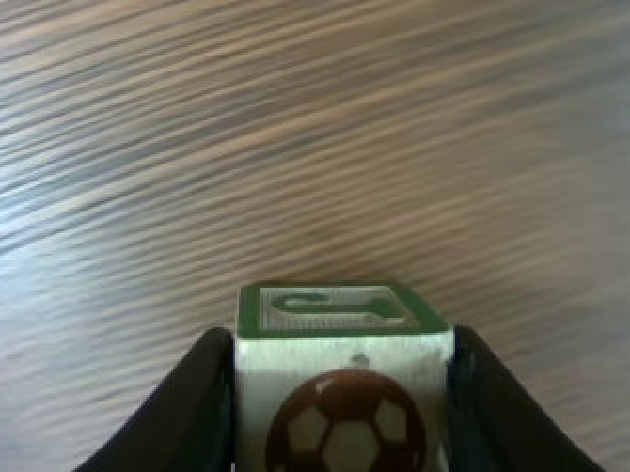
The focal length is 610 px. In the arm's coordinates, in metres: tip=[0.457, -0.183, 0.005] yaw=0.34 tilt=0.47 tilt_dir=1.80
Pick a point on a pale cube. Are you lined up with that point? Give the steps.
Pale cube: at (346, 418)
Where the gripper would land: (337, 362)
Error right in the image ≈ 0.000 m
Error up in the image ≈ 0.000 m
Image right, in the arm's axes = (cos(yaw), sin(yaw)) = (cos(0.34), sin(0.34)) = (0.943, 0.333)
Image up, in the arm's axes = (-sin(yaw), cos(yaw)) = (-0.333, 0.943)
Move = error right · image right + error up · image up = 0.000 · (0.943, 0.333) + 0.000 · (-0.333, 0.943) = (0.000, 0.000) m
Goal = tip + move = (0.457, -0.183) + (0.000, 0.000) = (0.457, -0.183) m
Length of the move = √(0.000² + 0.000²) = 0.000 m
Lined up (within 0.02 m)? 0.000 < 0.02, so yes
